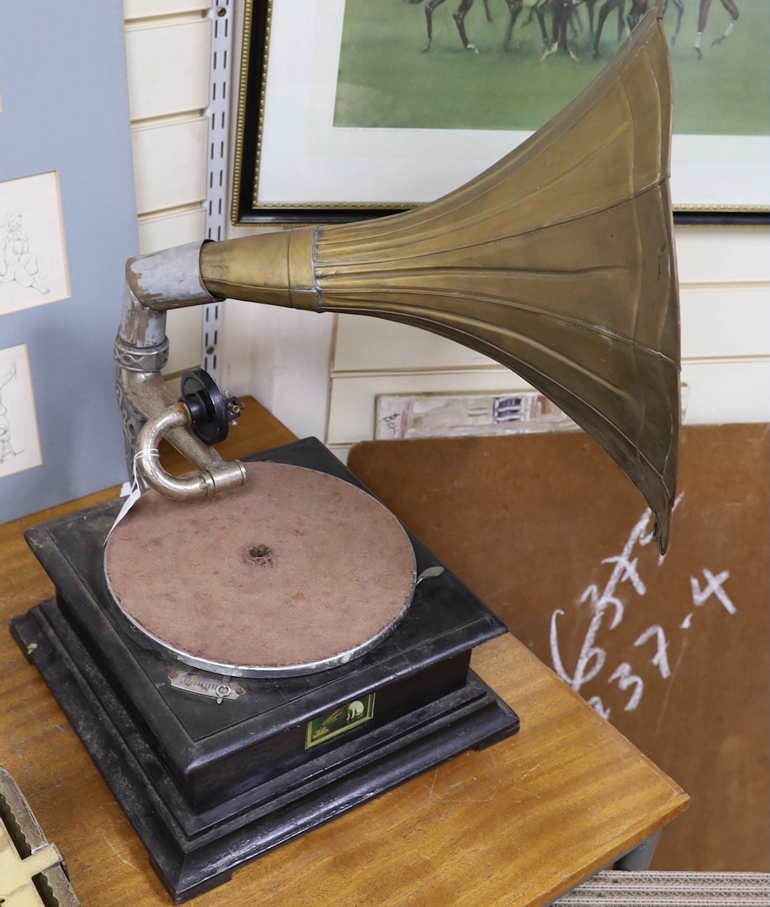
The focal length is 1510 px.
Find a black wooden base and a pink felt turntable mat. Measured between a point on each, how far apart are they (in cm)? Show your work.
Black wooden base: pixel (265, 732), depth ≈ 117.6 cm
Pink felt turntable mat: pixel (262, 569), depth ≈ 128.1 cm
Difference across the image ≈ 12.0 cm
Depth difference = 128.1 − 117.6 = 10.5 cm
Distance = √(difference across the image² + depth difference²) = √(12.0² + 10.5²) = 15.9 cm
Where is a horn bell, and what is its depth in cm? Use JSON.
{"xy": [530, 268], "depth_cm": 121.7}
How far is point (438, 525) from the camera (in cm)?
181.7
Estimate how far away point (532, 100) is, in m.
1.552
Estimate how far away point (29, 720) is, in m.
1.316
